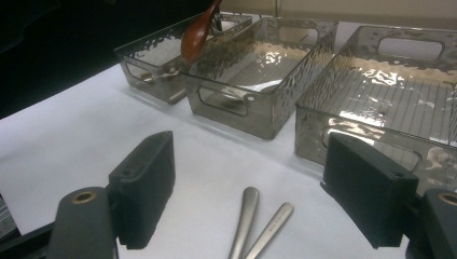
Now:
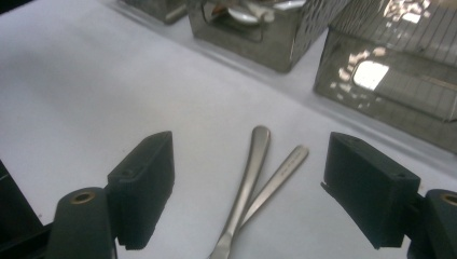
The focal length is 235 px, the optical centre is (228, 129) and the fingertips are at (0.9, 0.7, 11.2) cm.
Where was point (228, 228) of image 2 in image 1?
out of view
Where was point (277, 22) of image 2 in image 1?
[257, 100]
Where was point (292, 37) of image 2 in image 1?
[271, 111]
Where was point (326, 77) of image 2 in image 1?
[302, 142]
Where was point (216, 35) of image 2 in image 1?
[210, 111]
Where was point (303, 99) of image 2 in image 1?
[286, 161]
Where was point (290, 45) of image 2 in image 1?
[271, 117]
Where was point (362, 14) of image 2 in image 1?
[324, 93]
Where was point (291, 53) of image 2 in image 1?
[273, 123]
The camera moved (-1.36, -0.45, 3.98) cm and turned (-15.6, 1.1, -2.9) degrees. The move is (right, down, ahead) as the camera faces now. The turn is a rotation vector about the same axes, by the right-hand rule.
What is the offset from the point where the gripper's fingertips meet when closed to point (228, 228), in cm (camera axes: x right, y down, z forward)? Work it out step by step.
In image 1: out of view, so can't triangulate
Estimated depth: about 18.4 cm
Right of the camera = (x - centre x) * depth / focal length = (228 - 228) * 18.4 / 235 = 0.0 cm
Down from the camera = (y - centre y) * depth / focal length = (228 - 129) * 18.4 / 235 = 7.8 cm
From the fingertips = (right, down, depth) - fingertips = (0.0, 7.8, 18.4) - (0.9, 0.7, 11.2) = (-0.9, 7.1, 7.2) cm
Would closing now pinch that exact spot? no
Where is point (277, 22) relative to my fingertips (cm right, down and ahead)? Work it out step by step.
In image 1: (257, 100)
Lens distortion: small
Corrected for the turn = (257, 100) rotated by (15.6, -1.1, 2.9) degrees = (258, 33)
Shift in x = 258 - 277 = -19 px
Pixels from centre = 258 - 228 = 30 px
Depth = (focal length * move right - pixels from centre * move ahead) / shift = (235 * (-1.36) - 30 * 3.98) / (-19) = (-319.6 - 119.4) / (-19) = -439 / (-19) = 23.1 cm
Right of the camera = (x - centre x) * depth / focal length = (277 - 228) * 23.1 / 235 = 4.8 cm
Down from the camera = (y - centre y) * depth / focal length = (22 - 129) * 23.1 / 235 = -10.5 cm
From the fingertips = (right, down, depth) - fingertips = (4.8, -10.5, 23.1) - (0.9, 0.7, 11.2) = (3.9, -11.2, 11.9) cm
Would closing now pinch that exact spot? no
